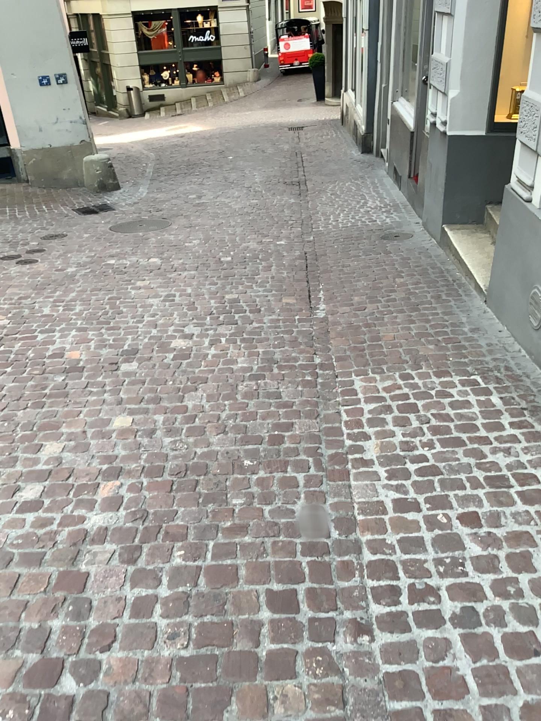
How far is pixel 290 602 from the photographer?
1.84 m

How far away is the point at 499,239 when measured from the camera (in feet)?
12.2

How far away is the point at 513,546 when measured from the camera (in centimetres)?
199

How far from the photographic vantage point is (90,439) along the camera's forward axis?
2770 mm

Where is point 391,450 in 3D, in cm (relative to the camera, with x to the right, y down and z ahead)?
(52, 42, 256)

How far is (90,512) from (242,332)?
6.08 ft

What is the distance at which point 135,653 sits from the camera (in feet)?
5.55

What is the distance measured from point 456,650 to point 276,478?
3.20ft

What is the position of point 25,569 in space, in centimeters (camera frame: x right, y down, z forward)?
(-81, 72, 201)

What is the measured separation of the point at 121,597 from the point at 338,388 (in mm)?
1581

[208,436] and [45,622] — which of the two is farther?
[208,436]

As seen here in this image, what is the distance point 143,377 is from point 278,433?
986mm

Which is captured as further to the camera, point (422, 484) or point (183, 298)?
point (183, 298)

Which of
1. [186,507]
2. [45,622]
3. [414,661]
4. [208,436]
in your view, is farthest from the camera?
[208,436]

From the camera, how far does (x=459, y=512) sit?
216cm

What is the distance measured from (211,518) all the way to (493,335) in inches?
83.4

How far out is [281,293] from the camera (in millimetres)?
4523

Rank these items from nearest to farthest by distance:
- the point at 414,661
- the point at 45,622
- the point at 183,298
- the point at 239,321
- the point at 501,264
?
the point at 414,661 → the point at 45,622 → the point at 501,264 → the point at 239,321 → the point at 183,298

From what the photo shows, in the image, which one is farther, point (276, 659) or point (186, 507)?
point (186, 507)

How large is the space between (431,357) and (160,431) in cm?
154

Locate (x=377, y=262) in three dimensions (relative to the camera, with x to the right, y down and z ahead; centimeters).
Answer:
(90, -75, 499)

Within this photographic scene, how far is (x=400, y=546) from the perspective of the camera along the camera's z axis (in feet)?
6.68

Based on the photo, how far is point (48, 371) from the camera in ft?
11.4
